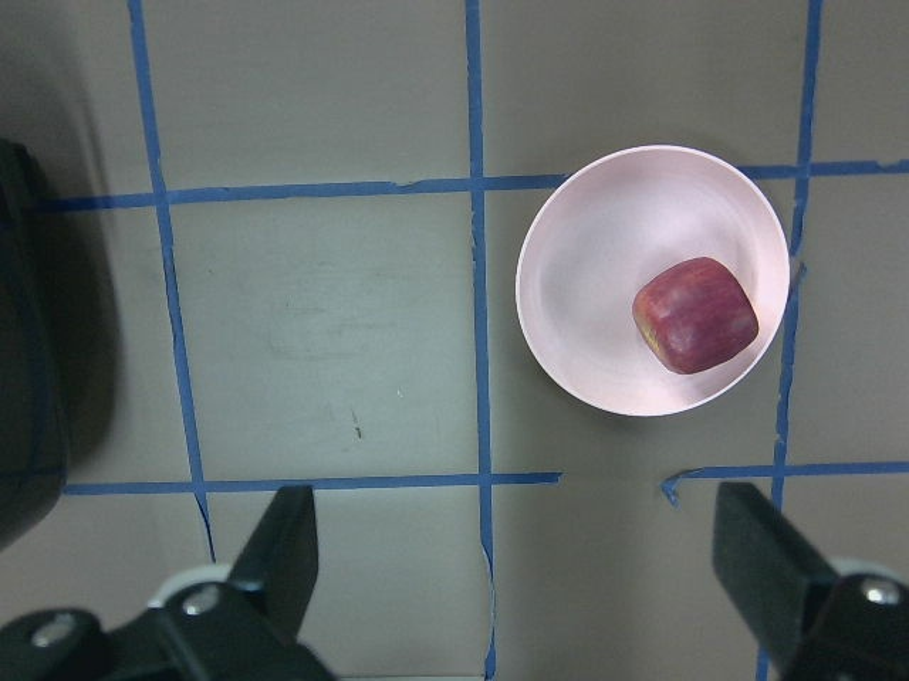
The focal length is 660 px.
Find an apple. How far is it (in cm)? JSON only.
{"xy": [696, 318], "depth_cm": 42.6}
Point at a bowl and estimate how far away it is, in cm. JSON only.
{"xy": [645, 209], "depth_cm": 48.0}
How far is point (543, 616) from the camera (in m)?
0.566
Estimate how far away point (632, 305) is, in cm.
47.4
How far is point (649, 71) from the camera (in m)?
0.464
